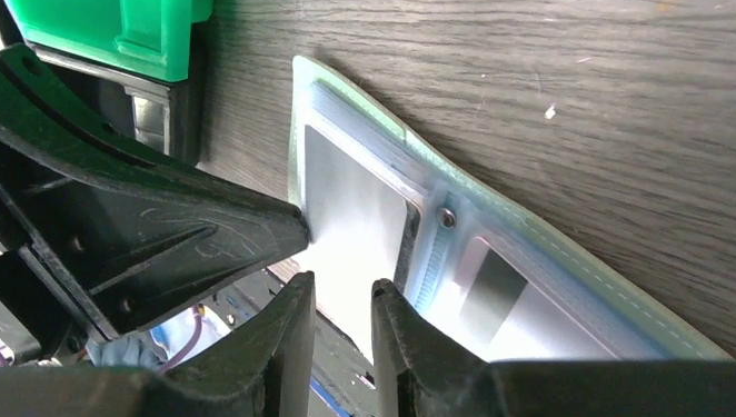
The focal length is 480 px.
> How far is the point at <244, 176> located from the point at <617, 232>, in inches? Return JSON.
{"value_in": 8.2}
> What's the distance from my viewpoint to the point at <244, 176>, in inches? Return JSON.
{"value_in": 10.7}
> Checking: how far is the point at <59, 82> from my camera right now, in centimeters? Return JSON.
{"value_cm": 16.6}
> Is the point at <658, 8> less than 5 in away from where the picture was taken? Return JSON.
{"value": true}
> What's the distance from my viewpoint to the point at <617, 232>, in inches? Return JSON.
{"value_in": 4.2}
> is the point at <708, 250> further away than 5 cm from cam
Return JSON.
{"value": true}
